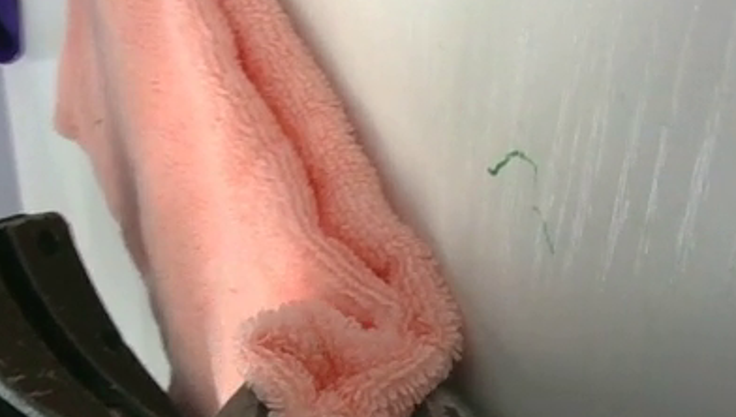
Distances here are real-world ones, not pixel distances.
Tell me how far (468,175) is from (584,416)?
0.133 ft

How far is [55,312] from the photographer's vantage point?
0.682ft

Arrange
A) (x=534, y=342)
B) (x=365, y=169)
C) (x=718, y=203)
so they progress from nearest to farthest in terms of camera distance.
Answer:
(x=718, y=203), (x=534, y=342), (x=365, y=169)

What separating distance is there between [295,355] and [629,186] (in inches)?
2.40

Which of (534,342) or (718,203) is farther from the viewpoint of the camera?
(534,342)

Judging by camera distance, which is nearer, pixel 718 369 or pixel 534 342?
pixel 718 369

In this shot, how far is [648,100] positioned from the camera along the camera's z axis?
0.315 feet

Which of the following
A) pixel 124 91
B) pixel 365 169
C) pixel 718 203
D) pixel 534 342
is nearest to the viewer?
pixel 718 203

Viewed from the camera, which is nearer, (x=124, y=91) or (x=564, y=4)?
(x=564, y=4)

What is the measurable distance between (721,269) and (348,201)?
7.6 centimetres

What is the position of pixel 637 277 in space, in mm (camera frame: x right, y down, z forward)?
(33, 9, 100)

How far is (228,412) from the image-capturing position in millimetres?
116

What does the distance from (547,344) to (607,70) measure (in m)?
0.039

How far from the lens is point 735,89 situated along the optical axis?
0.283 feet

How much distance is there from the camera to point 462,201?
0.426 ft

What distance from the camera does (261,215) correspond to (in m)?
0.162

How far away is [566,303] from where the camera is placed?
0.112m

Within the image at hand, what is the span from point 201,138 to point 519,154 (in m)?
0.087

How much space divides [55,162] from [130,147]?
275 millimetres

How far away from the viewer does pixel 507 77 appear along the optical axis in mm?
117

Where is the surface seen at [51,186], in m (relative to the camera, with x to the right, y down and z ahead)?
(-0.193, -0.013, 0.494)

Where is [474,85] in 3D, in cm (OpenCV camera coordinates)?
(1.6, -1.8, 12.4)

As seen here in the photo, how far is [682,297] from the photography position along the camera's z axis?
3.71 inches
